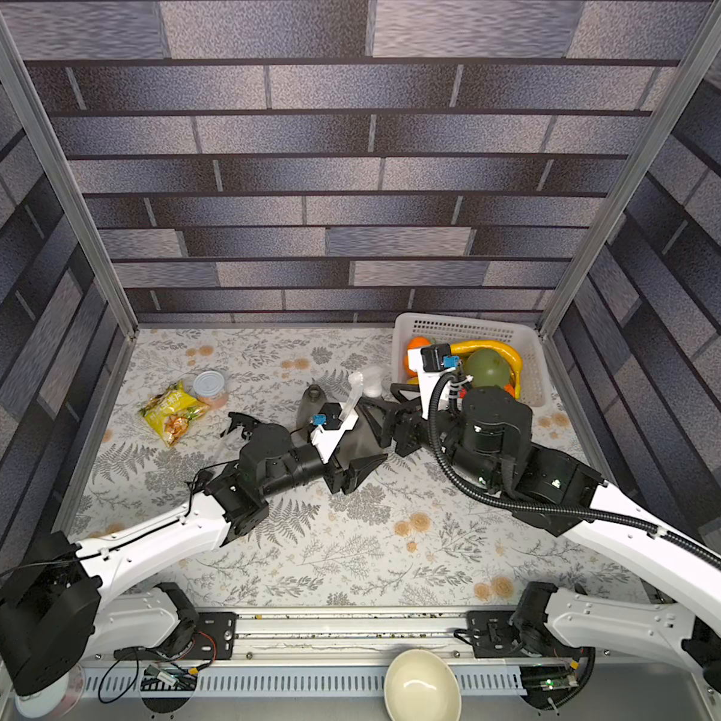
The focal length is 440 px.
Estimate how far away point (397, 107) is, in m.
0.847
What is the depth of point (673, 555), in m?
0.425
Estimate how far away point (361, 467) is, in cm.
64.6
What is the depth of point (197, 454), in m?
0.986
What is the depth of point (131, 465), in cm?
96.9
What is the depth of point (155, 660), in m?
0.729
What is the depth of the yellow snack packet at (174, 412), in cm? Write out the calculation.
True size ~ 11.0 cm
Endpoints: (155, 428), (192, 395)
Size in pixels = sqrt((192 - 155)**2 + (428 - 395)**2) = 50 px
Distance = focal length * true size / size in pixels = 440 * 11.0 / 50 = 96.8 cm
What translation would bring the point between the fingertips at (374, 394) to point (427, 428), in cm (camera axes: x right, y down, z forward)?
5.6, 3.8, -9.2
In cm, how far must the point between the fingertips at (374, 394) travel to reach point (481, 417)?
20.8
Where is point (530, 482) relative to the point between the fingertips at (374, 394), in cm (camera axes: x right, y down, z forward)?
14.8, 8.4, -17.4
